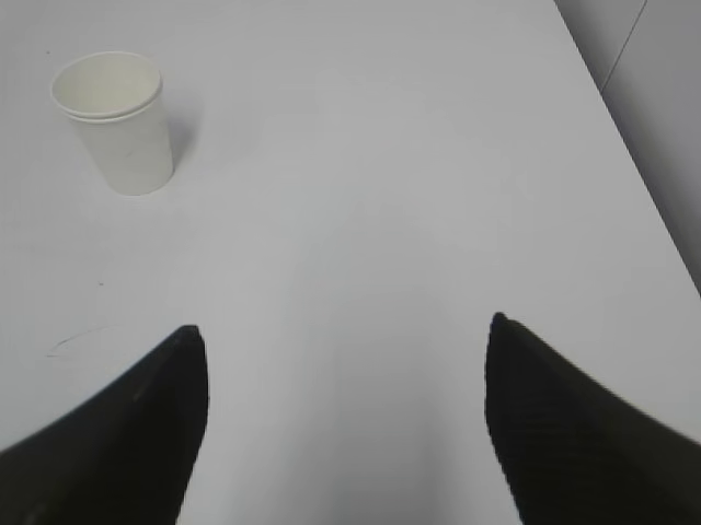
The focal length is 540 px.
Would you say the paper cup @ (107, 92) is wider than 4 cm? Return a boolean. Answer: True
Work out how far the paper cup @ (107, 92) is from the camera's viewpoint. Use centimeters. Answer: The depth is 41.8 cm.
